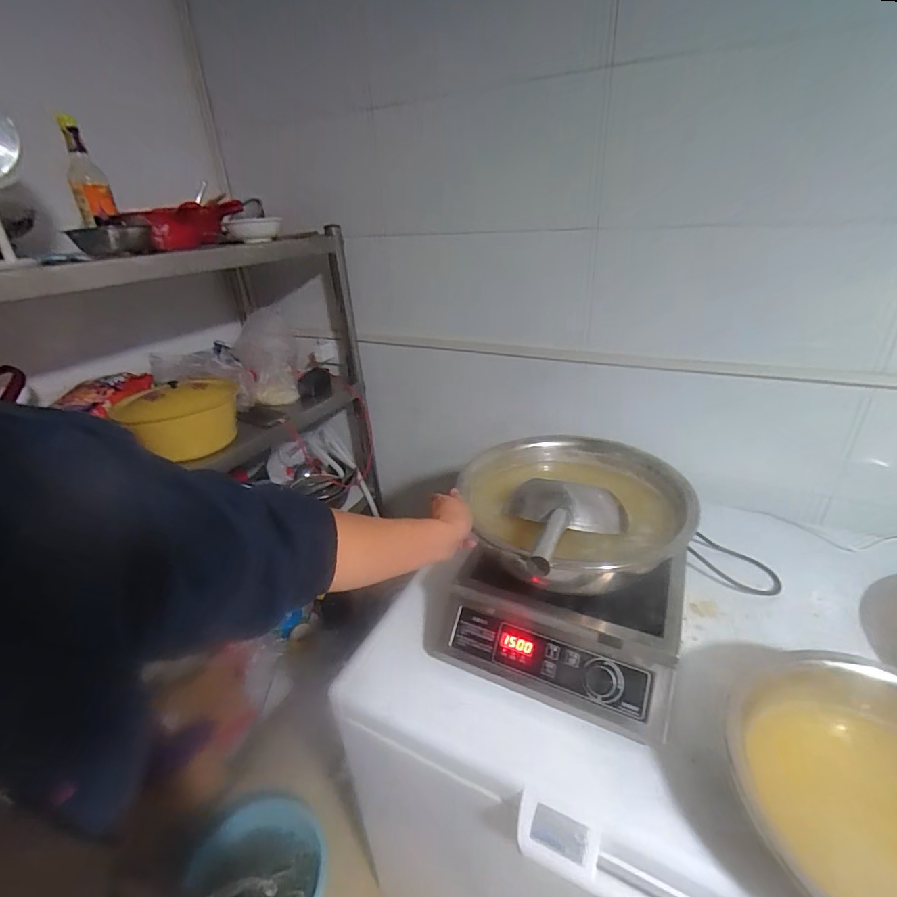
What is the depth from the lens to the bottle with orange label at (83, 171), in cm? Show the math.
Opposite edges: (65, 113), (101, 225)
Physical size across the line of sight ≈ 23.3 cm
Size in pixels = sqrt((101 - 65)^2 + (225 - 113)^2) = 118 px
Focal length ≈ 450 px
Distance from the camera = focal length * physical size / size in pixels = 450 * 23.3 / 118 = 88.9 cm
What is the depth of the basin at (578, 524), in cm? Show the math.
Opposite edges: (468, 508), (700, 508)
Physical size across the line of sight ≈ 40.5 cm
Size in pixels = 700 - 468 = 232 px
Distance from the camera = focal length * physical size / size in pixels = 450 * 40.5 / 232 = 78.6 cm
